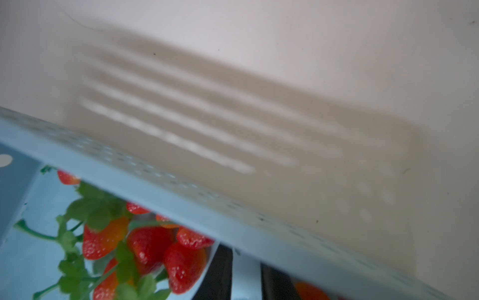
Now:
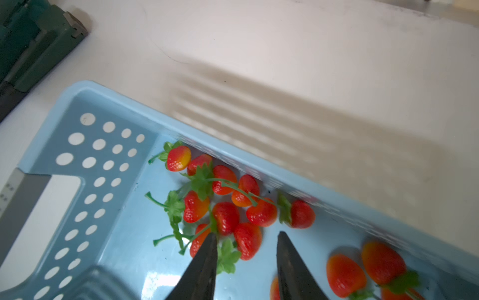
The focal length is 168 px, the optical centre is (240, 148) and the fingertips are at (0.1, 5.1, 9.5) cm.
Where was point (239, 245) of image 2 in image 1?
[170, 278]
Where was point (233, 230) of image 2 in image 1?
[161, 257]
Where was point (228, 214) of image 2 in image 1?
[148, 242]
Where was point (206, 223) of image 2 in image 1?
[117, 259]
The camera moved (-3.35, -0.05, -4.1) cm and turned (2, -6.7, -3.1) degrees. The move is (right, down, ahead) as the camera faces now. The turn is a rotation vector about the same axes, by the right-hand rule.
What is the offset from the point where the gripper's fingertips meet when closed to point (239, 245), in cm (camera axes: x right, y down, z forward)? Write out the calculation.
In image 1: (170, 278)
Lens distortion: small
Without the rotation = (170, 278) rotated by (-2, 6.7, 3.1) degrees = (184, 278)
Parallax in x = 184 - 239 = -55 px
Pixels from centre = 184 - 240 = -56 px
Depth = (focal length · move right - pixels from centre · move ahead) / parallax = (168 · (-3.35) - (-56) · (-4.1)) / (-55) = (-562.8 - 229.6) / (-55) = -792.4 / (-55) = 14.4 cm
Right of the camera ≈ 0.0 cm
Down from the camera ≈ 7.8 cm
Offset = (right, down, depth) - fingertips = (0.0, 7.8, 14.4) - (0.1, 5.1, 9.5) = (-0.1, 2.7, 4.9) cm
Would closing now pinch that exact spot? no
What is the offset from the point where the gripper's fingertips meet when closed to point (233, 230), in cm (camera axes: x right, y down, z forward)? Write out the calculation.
In image 1: (161, 257)
Lens distortion: small
Without the rotation = (161, 257) rotated by (-2, 6.7, 3.1) degrees = (177, 256)
Parallax in x = 177 - 233 = -56 px
Pixels from centre = 177 - 240 = -63 px
Depth = (focal length · move right - pixels from centre · move ahead) / parallax = (168 · (-3.35) - (-63) · (-4.1)) / (-56) = (-562.8 - 258.3) / (-56) = -821.1 / (-56) = 14.7 cm
Right of the camera ≈ -0.6 cm
Down from the camera ≈ 6.6 cm
Offset = (right, down, depth) - fingertips = (-0.6, 6.6, 14.7) - (0.1, 5.1, 9.5) = (-0.7, 1.5, 5.2) cm
Would closing now pinch that exact spot? no
